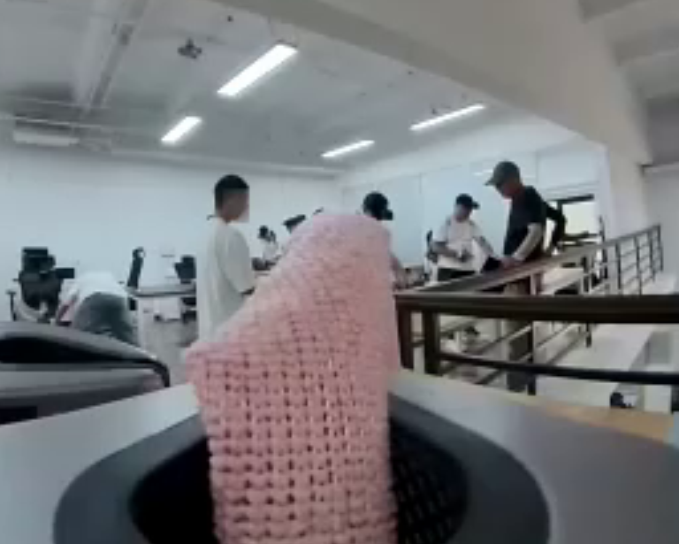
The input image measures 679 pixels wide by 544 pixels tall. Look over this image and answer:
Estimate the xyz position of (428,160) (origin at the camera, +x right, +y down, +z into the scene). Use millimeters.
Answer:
(1551, -1858, 6638)

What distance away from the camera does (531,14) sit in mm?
2624

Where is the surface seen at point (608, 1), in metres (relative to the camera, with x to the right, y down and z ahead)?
(3.086, -2.768, 3.321)

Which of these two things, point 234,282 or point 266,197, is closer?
point 234,282

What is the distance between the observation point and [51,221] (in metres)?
5.287

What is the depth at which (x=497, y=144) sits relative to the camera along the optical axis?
5.987 metres

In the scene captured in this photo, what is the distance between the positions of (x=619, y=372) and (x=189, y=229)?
21.527 ft

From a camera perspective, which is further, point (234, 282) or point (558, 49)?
point (558, 49)

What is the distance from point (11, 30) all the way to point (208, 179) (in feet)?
13.560

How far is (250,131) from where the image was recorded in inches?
268.57

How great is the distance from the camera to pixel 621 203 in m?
4.925

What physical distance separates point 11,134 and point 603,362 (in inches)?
303.68

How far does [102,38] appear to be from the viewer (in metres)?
3.326

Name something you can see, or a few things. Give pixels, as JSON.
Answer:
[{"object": "pink knitted cloth", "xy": [301, 433]}]

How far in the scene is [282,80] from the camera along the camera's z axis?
5.254 meters

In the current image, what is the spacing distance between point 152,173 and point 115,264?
5.286ft

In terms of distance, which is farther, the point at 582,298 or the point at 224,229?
the point at 224,229

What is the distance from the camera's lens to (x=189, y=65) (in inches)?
175.03
